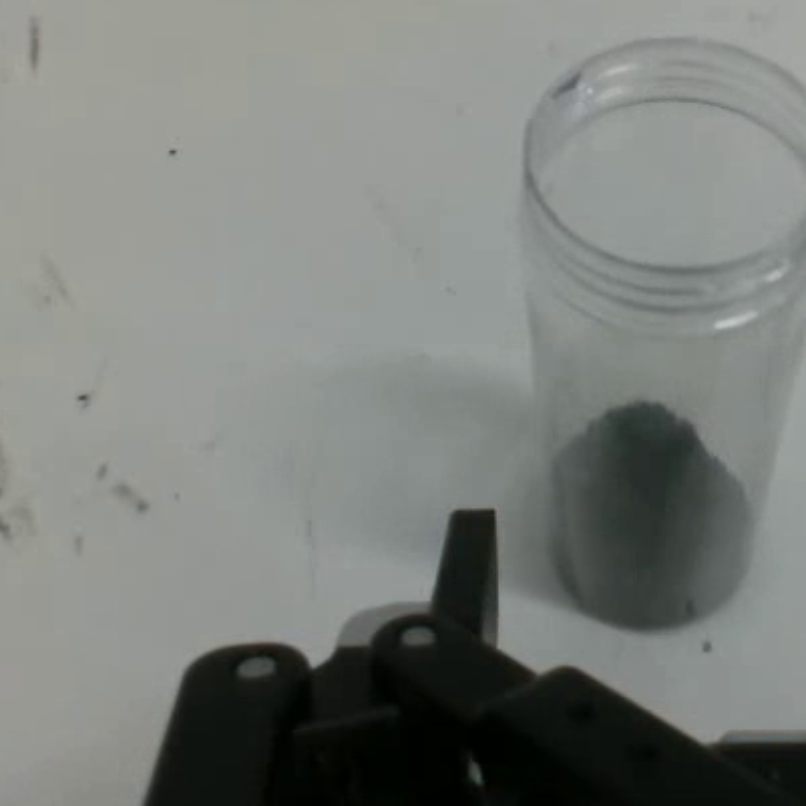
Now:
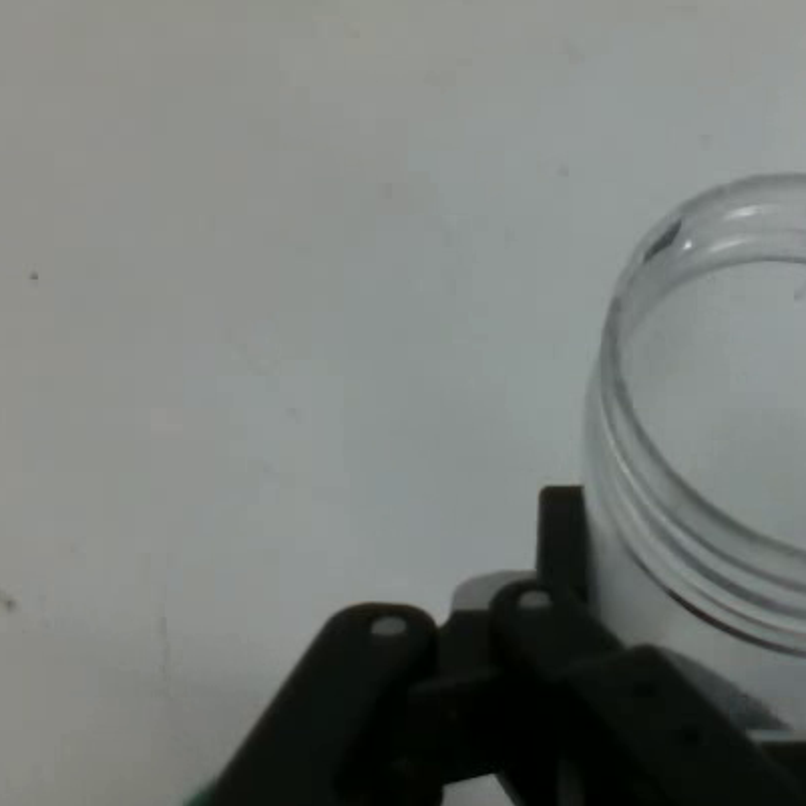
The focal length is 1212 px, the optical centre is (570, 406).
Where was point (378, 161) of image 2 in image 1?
[544, 17]
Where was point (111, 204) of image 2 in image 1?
[252, 74]
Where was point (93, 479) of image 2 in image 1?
[232, 368]
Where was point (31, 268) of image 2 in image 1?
[167, 145]
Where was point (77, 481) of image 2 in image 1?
[214, 370]
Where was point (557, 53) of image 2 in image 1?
out of view
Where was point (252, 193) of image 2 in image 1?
[403, 58]
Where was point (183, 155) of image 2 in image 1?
[330, 20]
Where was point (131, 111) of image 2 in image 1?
out of view
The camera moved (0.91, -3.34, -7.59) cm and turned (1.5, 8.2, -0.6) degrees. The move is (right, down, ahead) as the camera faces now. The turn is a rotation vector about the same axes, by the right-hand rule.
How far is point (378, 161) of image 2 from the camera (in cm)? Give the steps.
Match in image 1: (544, 17)
Lens distortion: small
Corrected for the turn = (544, 17) rotated by (-1.5, -8.2, 0.6) degrees = (374, 46)
Parallax in y = 46 − 161 = -115 px
Pixels from centre = 46 − 406 = -360 px
Depth = (focal length × move down − pixels from centre × move ahead) ÷ parallax = (1212 × (-3.34) − (-360) × (-7.59)) ÷ (-115) = (-4048.08 − 2732.4) ÷ (-115) = -6780.48 ÷ (-115) = 59.0 cm
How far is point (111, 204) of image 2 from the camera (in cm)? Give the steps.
Match in image 1: (252, 74)
Lens distortion: small
Corrected for the turn = (252, 74) rotated by (-1.5, -8.2, 0.6) degrees = (65, 88)
Parallax in y = 88 − 204 = -116 px
Pixels from centre = 88 − 406 = -318 px
Depth = (focal length × move down − pixels from centre × move ahead) ÷ parallax = (1212 × (-3.34) − (-318) × (-7.59)) ÷ (-116) = (-4048.08 − 2413.62) ÷ (-116) = -6461.7 ÷ (-116) = 55.7 cm
